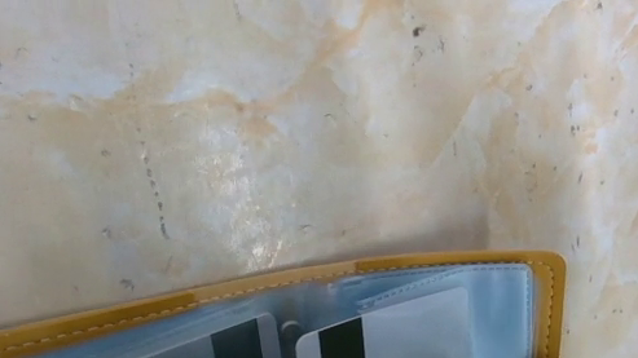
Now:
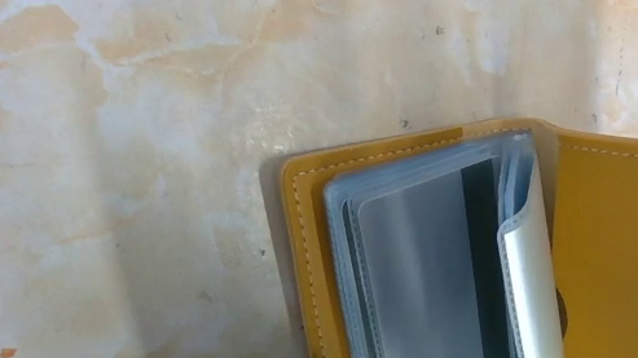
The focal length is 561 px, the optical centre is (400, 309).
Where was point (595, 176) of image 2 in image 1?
out of view
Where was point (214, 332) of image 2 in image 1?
out of view
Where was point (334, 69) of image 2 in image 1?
out of view
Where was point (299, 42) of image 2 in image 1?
out of view
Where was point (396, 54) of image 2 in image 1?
out of view
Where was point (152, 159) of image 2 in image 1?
out of view
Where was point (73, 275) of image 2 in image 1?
out of view
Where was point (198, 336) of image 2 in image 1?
out of view
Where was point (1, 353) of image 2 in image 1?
out of view
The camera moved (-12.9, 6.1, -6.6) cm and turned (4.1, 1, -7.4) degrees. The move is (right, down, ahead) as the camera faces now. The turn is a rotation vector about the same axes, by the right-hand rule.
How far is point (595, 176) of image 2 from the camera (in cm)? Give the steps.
In image 1: out of view, so can't triangulate
Depth by eye ≈ 14.3 cm
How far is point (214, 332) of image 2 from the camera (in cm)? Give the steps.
In image 1: out of view, so can't triangulate
Depth by eye ≈ 13.5 cm
